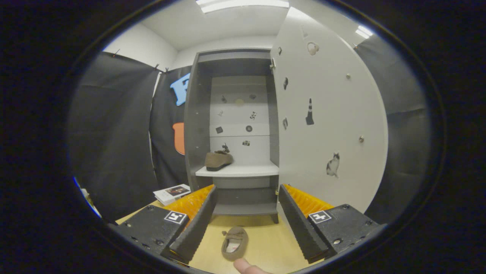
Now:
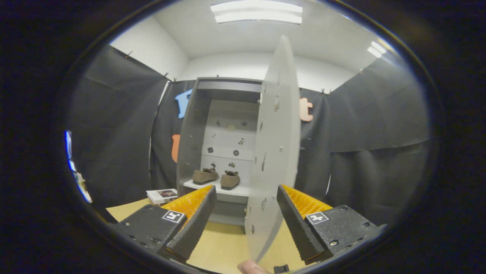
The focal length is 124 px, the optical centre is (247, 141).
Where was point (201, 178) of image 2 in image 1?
[216, 161]
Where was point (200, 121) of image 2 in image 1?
[204, 100]
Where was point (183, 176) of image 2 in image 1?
[194, 164]
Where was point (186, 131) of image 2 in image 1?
[191, 112]
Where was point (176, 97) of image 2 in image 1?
[171, 85]
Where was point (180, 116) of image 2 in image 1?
[178, 103]
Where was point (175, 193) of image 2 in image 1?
[186, 188]
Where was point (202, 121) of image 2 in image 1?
[206, 100]
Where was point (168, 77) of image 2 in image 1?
[159, 68]
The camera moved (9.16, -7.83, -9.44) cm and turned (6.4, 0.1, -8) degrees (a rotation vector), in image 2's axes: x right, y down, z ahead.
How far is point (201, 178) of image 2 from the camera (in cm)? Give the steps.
Same point in image 1: (216, 161)
Lens distortion: too large to triangulate
Depth by eye ~ 56.2 cm
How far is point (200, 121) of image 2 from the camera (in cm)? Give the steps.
Same point in image 1: (204, 100)
Lens distortion: too large to triangulate
Depth by eye ~ 72.6 cm
